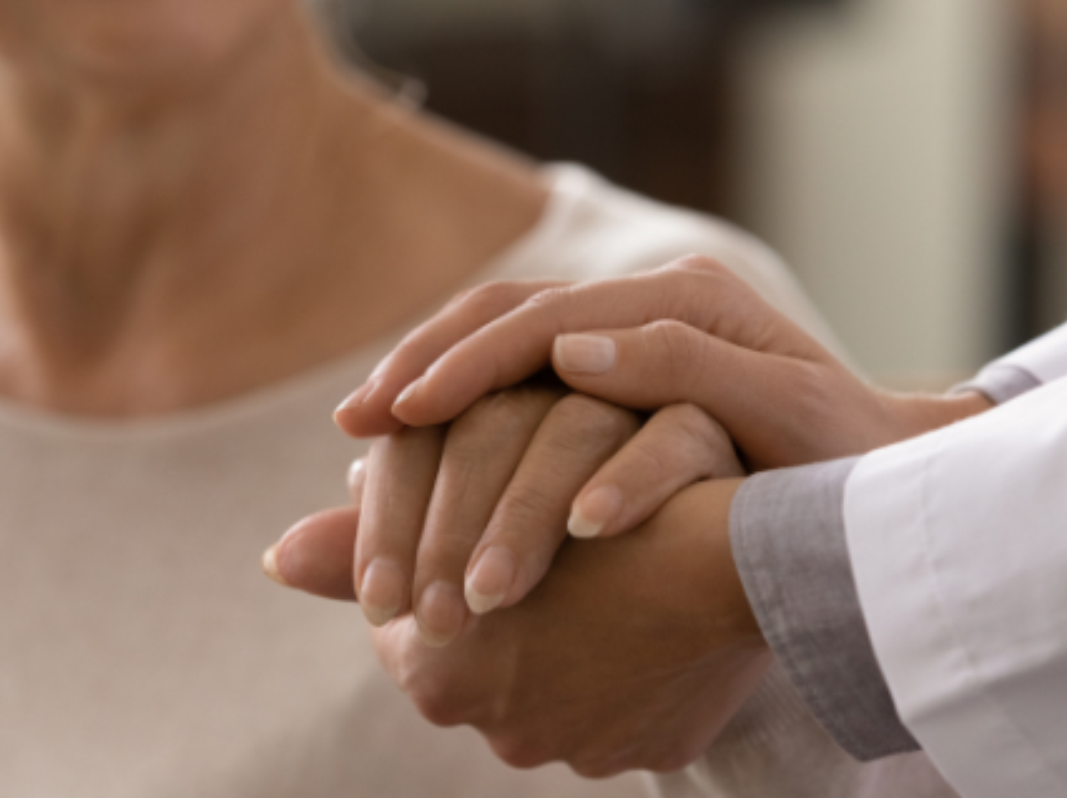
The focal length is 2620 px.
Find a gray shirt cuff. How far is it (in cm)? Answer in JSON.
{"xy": [814, 603], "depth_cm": 78.4}
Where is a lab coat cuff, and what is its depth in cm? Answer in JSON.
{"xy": [942, 656], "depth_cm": 76.3}
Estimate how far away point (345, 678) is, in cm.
106.7
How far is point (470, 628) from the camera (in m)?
0.829
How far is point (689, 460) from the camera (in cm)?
83.0
